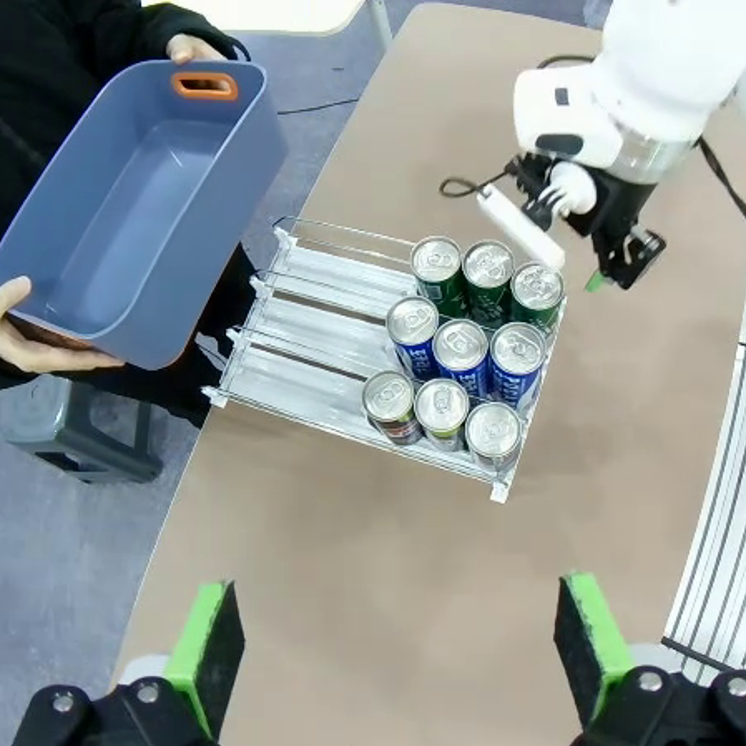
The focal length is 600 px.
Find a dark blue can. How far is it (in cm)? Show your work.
Location: (461, 348)
Endpoints: (460, 319), (462, 386)
Size in pixels = √((462 - 460)² + (386 - 319)²) = 67 px
Real size ≈ 6.3 cm
Distance from the camera = focal length × real size / size in pixels = 600 × 6.3 / 67 = 56.4 cm
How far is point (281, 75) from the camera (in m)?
2.057
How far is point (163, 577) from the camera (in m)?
0.681
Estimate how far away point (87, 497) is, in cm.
170.2
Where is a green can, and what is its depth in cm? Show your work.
Location: (487, 261)
Endpoints: (467, 285), (509, 285)
Size in pixels = 509 - 467 = 42 px
Real size ≈ 4.0 cm
Distance from the camera = focal length × real size / size in pixels = 600 × 4.0 / 42 = 57.1 cm
